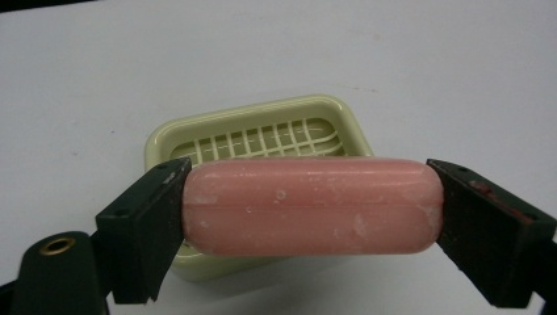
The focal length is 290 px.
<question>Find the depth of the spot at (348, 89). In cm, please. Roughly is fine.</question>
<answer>About 23 centimeters</answer>
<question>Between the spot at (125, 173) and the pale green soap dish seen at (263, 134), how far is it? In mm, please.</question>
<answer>About 92 millimeters</answer>
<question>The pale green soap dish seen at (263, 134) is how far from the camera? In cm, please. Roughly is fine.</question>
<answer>About 18 centimeters</answer>
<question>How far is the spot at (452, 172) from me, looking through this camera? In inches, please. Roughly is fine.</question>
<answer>About 3 inches</answer>
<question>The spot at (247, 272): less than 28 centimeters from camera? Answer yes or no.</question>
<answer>Yes</answer>
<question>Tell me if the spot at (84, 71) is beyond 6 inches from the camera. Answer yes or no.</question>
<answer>Yes</answer>
